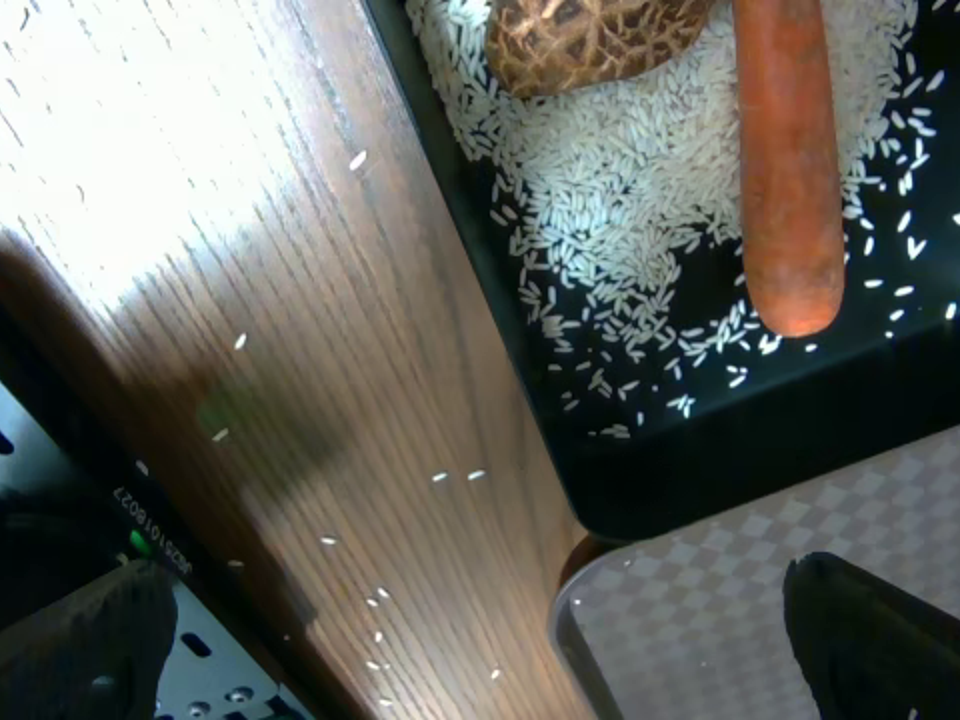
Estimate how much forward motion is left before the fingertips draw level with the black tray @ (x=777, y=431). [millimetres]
roughly 137 mm

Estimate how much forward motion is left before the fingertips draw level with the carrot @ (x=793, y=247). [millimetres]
roughly 115 mm

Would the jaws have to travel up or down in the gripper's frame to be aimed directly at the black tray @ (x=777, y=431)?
down

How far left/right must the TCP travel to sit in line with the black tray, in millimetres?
right 112 mm

